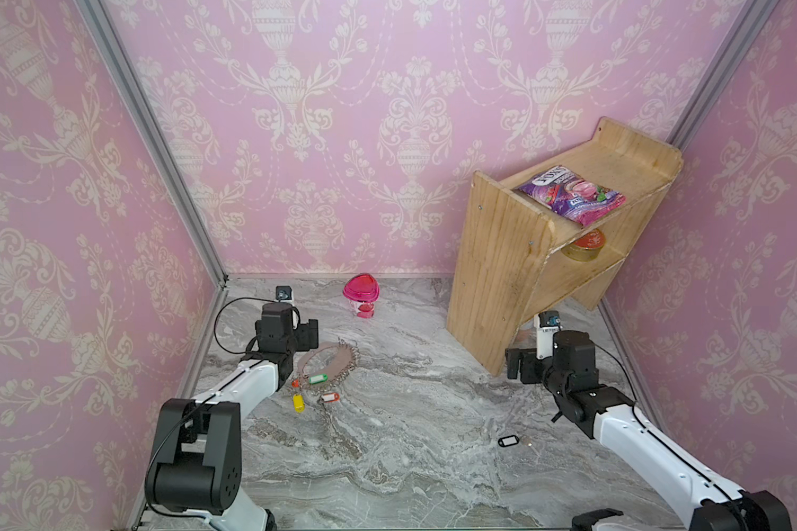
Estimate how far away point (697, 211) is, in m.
0.89
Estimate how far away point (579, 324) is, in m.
1.12
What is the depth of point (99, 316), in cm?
76.6
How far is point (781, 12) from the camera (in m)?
0.70
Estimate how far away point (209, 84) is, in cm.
85.2
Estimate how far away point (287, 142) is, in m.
0.95
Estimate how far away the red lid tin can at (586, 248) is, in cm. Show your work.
Edge pixels: (568, 259), (605, 238)
Physical size ≈ 10.1 cm
Apparent size = √((605 − 568)² + (259 − 238)²) = 43 px
Focal length ≈ 390 px
Depth = focal length × physical size ÷ apparent size = 390 × 10.1 ÷ 43 = 91.6 cm
